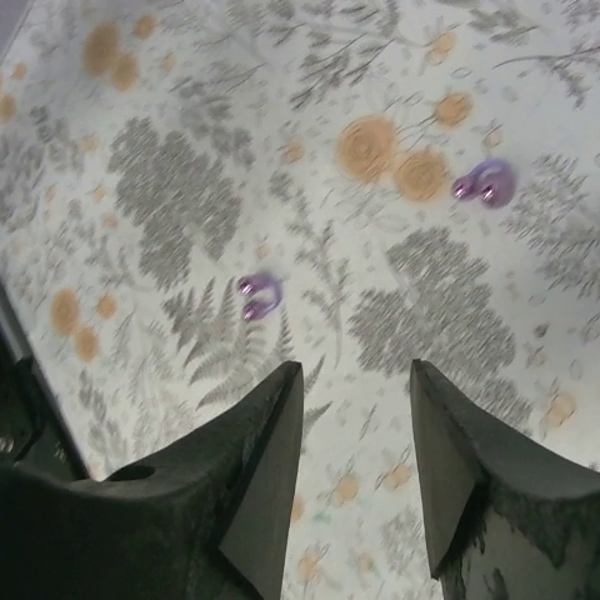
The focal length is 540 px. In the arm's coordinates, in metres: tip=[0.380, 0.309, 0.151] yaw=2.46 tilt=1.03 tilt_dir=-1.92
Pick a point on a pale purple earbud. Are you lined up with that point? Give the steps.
Pale purple earbud: at (488, 184)
Where the gripper would land if lowered straight down: (495, 358)
Error right in the image ≈ 0.000 m
Error up in the image ≈ 0.090 m
Image right, in the arm's axes = (cos(yaw), sin(yaw)) = (cos(2.46), sin(2.46)) = (-0.777, 0.630)
Image up, in the arm's axes = (-sin(yaw), cos(yaw)) = (-0.630, -0.777)
Move = error right · image right + error up · image up = 0.000 · (-0.777, 0.630) + 0.090 · (-0.630, -0.777) = (-0.057, -0.070) m
New position = tip + move = (0.380, 0.309) + (-0.057, -0.070) = (0.323, 0.239) m
Length of the move = √((-0.057)² + (-0.070)²) = 0.090 m
Lined up (within 0.02 m)? 0.090 ≥ 0.02, so no
